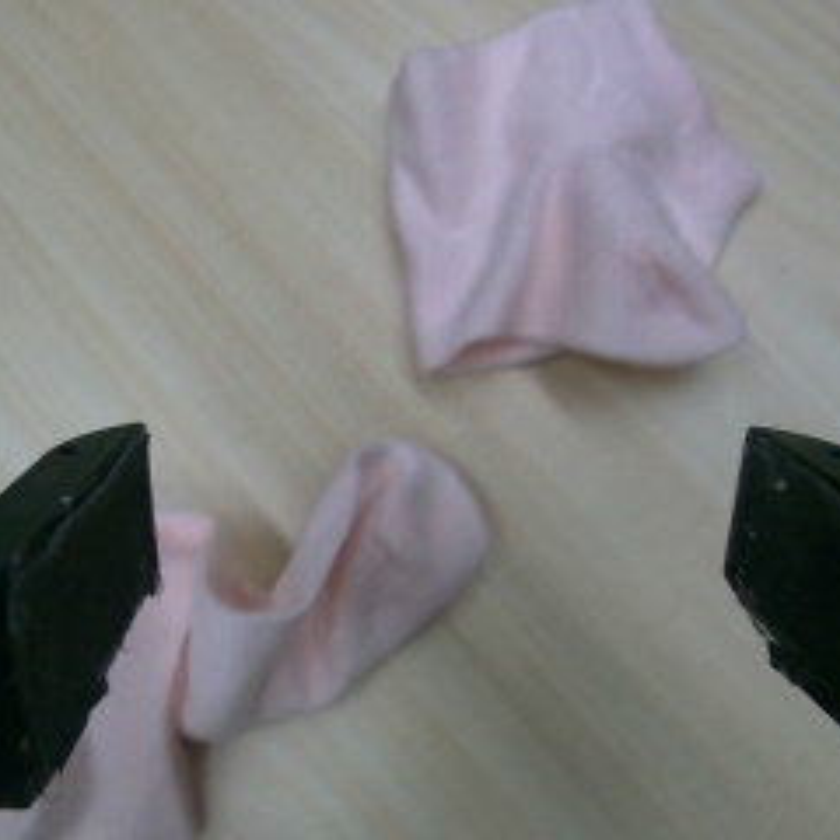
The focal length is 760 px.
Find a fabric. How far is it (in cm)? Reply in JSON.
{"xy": [572, 183], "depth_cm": 17.4}
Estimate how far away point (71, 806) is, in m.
0.175
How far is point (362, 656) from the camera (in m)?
0.174
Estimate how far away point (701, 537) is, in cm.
17.4
